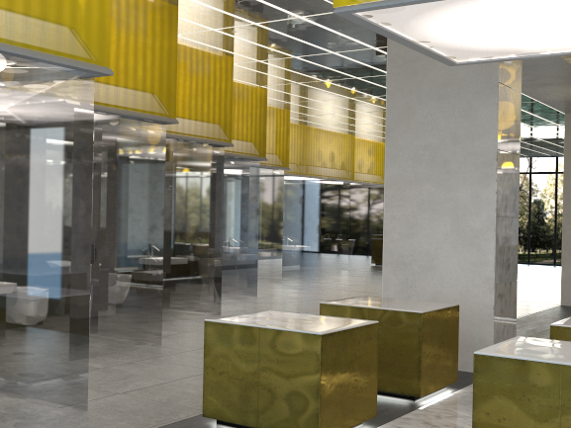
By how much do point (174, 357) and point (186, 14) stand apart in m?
6.18

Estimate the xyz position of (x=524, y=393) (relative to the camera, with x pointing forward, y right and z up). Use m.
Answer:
(8.07, 1.87, -1.50)

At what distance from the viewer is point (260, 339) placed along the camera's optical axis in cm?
908

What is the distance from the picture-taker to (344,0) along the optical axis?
8109 mm

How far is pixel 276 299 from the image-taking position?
24.3 metres

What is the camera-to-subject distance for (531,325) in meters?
21.6

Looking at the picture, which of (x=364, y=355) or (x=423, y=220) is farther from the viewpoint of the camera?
(x=423, y=220)

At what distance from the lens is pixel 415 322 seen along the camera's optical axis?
1155 centimetres

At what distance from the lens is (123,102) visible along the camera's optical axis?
1348 centimetres

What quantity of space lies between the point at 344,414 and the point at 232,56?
475 inches

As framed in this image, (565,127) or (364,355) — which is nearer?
(364,355)

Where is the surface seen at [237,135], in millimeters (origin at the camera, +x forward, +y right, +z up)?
(23529, -1266, 2101)

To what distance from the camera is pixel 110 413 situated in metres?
9.47

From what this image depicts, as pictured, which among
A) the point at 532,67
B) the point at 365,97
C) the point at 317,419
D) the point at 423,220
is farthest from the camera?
the point at 365,97

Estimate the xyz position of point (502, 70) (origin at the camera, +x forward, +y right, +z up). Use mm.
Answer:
(14443, 3066, 2158)

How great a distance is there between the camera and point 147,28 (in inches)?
554

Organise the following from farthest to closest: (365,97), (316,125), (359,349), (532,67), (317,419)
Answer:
(316,125) > (365,97) > (532,67) > (359,349) > (317,419)

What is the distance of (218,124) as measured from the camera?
19.4 m

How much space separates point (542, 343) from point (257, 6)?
8.19 meters

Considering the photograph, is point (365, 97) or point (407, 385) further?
point (365, 97)

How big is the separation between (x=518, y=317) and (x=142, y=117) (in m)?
12.6

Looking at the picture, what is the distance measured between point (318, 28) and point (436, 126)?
3.73 m

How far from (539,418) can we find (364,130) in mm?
30148
